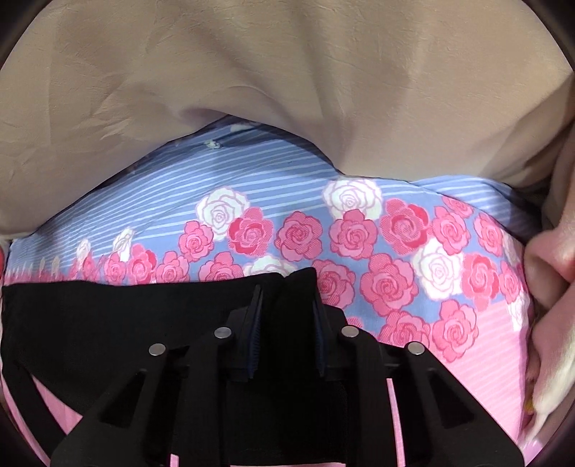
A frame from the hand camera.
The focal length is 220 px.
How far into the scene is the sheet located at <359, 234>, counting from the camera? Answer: Its depth is about 20.8 centimeters.
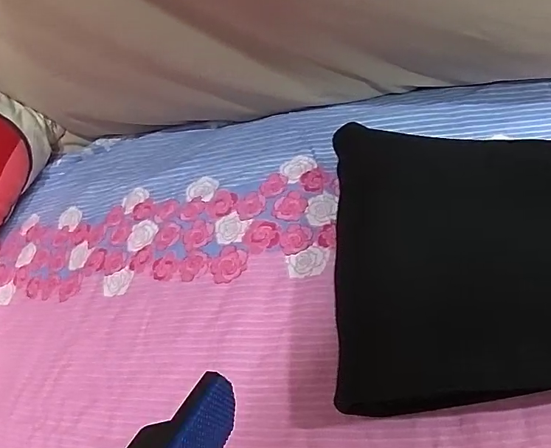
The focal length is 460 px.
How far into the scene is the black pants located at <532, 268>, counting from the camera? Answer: Its depth is about 27.8 centimeters.
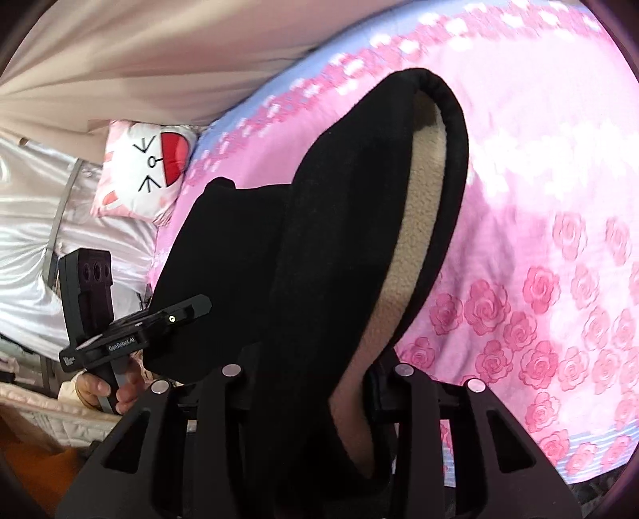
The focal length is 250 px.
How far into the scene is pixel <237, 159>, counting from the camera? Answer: Its depth is about 40.9 centimeters.
